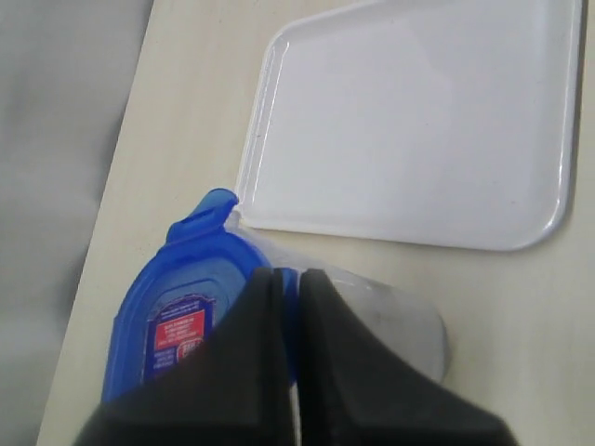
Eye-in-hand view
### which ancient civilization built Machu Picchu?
The Inca

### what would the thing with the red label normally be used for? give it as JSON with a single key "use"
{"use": "storing things in a closed container"}

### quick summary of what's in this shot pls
A black gripper is over a see-through container with a blue lid, lying next to a white tray on a pale surface.

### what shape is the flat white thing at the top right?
Rectangle with rounded corners

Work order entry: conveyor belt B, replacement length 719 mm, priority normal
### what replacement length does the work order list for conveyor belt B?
The listed replacement length is 719 mm.

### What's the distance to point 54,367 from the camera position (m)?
About 0.561 m.

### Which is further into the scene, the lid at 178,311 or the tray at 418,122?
The tray, by depth.

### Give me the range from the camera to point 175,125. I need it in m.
Depth: 0.527 m.

